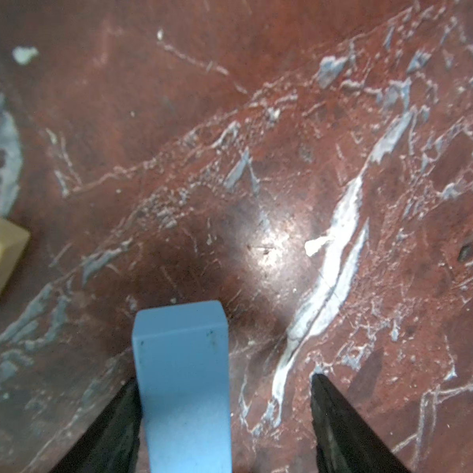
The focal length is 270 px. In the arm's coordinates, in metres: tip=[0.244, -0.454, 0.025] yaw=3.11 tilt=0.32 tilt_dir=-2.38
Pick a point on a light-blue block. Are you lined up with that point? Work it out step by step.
Light-blue block: pixel (179, 334)
Going straight down, the gripper lands at: (227, 385)
Offset right in the picture ≈ -0.017 m
Offset up in the picture ≈ 0.024 m
Picture right, in the arm's axes = (cos(yaw), sin(yaw)) = (cos(3.11), sin(3.11)) = (-1.000, 0.032)
Picture up, in the arm's axes = (-sin(yaw), cos(yaw)) = (-0.032, -1.000)
Move = offset right × picture right + offset up × picture up = -0.017 × (-1.000, 0.032) + 0.024 × (-0.032, -1.000) = (0.016, -0.025) m
Goal = tip + move = (0.244, -0.454) + (0.016, -0.025) = (0.260, -0.479) m
Length of the move = √(0.016² + (-0.025)²) = 0.030 m
Lined up (within 0.02 m)? 0.030 ≥ 0.02, so no
